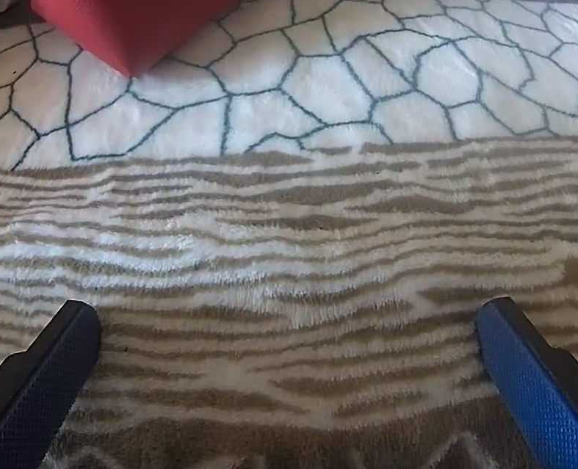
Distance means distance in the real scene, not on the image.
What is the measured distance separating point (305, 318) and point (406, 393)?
0.032 m

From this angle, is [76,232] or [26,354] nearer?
[26,354]

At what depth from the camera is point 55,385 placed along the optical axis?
8.6cm

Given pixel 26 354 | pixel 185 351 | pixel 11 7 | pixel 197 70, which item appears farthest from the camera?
pixel 11 7

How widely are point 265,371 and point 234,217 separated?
0.149ft

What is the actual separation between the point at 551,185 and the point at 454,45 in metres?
0.074

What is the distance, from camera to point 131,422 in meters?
0.101

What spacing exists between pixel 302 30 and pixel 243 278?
109 mm

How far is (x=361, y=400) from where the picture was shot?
0.343 feet

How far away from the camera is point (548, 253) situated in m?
0.122

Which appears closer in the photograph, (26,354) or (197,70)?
(26,354)

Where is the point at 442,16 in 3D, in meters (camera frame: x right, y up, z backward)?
(0.070, 0.096, -0.178)

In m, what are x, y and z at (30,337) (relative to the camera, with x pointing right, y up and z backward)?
(-0.072, -0.032, -0.111)

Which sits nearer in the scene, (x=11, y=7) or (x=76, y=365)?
(x=76, y=365)

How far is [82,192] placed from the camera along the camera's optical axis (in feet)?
0.441

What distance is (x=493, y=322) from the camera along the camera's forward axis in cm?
10.3

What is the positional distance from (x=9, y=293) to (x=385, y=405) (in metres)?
0.110

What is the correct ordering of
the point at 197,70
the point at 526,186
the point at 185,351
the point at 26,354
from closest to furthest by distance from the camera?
the point at 26,354 < the point at 185,351 < the point at 526,186 < the point at 197,70

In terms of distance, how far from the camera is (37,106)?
0.154 meters

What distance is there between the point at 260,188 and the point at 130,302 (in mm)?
51

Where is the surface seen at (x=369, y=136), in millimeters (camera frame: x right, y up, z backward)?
(26, 32, -144)

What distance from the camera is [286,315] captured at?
0.116 metres

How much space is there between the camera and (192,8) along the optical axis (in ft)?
0.478
